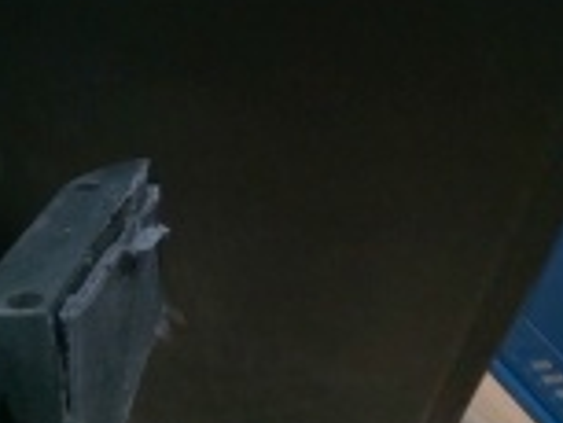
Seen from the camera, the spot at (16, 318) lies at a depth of 6.9 centimetres.
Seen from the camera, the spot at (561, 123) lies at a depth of 13.4 centimetres.
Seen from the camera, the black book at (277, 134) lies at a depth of 14.3 centimetres.
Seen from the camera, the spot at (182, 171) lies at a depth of 15.3 centimetres.
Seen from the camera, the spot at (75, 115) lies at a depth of 14.6 centimetres.
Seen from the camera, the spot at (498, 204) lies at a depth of 15.1 centimetres.
